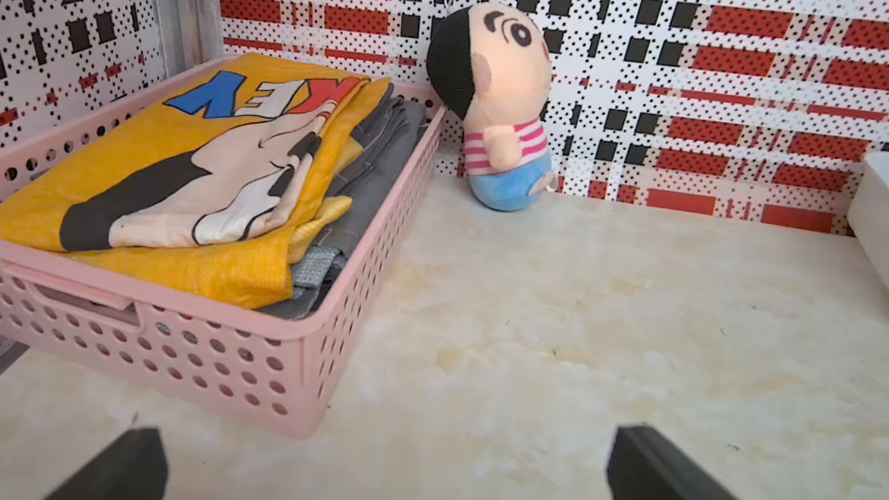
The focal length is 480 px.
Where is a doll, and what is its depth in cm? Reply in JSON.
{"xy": [489, 54], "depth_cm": 37.7}
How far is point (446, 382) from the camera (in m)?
0.285
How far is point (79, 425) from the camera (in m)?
0.247
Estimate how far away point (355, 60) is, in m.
0.517
